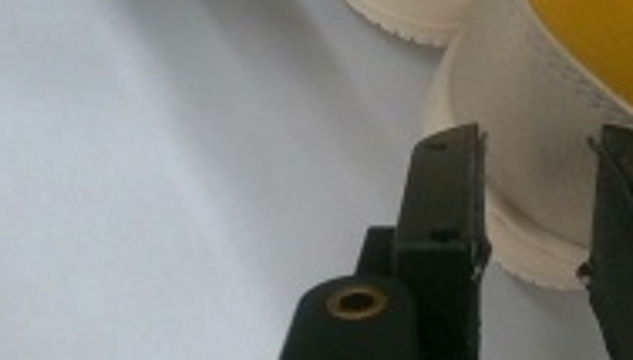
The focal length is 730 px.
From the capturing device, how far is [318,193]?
0.545 ft

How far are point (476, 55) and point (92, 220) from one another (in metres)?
0.100

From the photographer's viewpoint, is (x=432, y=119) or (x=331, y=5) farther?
(x=331, y=5)

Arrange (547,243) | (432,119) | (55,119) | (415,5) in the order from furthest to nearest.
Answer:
(55,119) > (415,5) > (432,119) > (547,243)

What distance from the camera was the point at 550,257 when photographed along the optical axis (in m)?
0.107

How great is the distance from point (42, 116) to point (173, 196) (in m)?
0.035

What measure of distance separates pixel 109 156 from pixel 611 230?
0.393 ft

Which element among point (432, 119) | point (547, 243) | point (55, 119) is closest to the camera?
point (547, 243)

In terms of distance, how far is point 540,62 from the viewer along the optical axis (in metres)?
0.086

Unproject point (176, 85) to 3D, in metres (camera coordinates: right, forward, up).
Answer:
(-0.031, 0.177, 0.022)

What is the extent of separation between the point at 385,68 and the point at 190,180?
5.1 cm

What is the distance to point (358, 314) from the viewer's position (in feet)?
0.227

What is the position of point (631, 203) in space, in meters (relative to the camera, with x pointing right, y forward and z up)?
(0.034, 0.076, -0.003)

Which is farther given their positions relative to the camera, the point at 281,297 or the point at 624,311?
the point at 281,297

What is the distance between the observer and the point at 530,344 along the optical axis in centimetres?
15.1

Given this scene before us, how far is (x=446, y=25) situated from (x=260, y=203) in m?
0.056

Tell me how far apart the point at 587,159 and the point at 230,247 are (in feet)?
0.301

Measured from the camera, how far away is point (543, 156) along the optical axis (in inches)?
3.64

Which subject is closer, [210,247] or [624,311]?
[624,311]

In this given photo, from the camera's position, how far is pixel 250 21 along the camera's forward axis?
18.3cm

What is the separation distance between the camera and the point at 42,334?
159 millimetres

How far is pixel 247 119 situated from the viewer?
0.173 metres

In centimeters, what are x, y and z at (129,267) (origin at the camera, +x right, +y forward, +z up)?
(-3.7, 16.3, -1.8)
